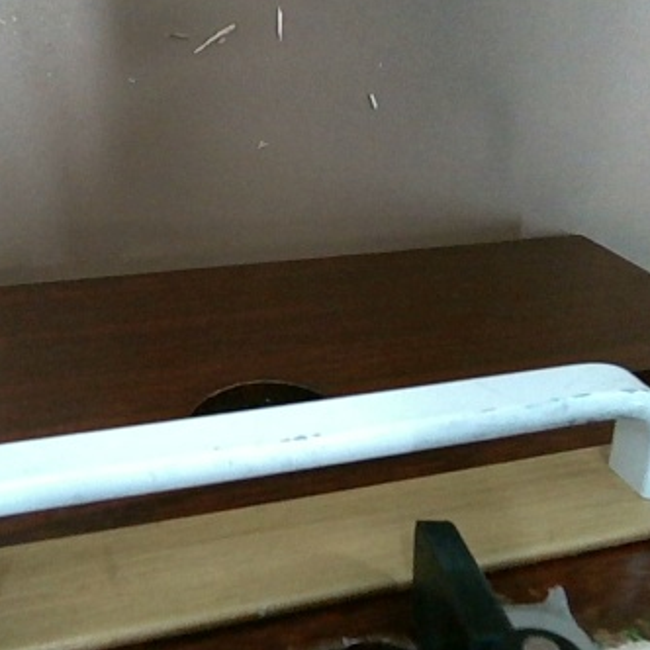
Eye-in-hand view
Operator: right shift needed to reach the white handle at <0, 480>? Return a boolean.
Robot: False
